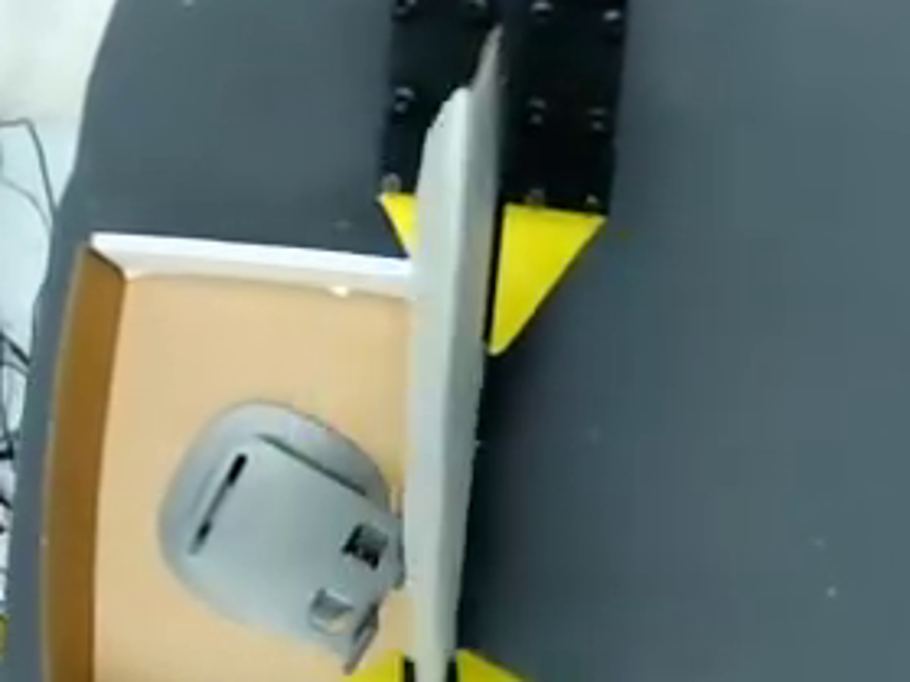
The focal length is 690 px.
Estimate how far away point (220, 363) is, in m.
0.26
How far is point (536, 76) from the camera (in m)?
0.12
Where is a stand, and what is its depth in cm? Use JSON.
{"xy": [269, 520], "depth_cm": 23.9}
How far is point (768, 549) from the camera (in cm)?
25.8
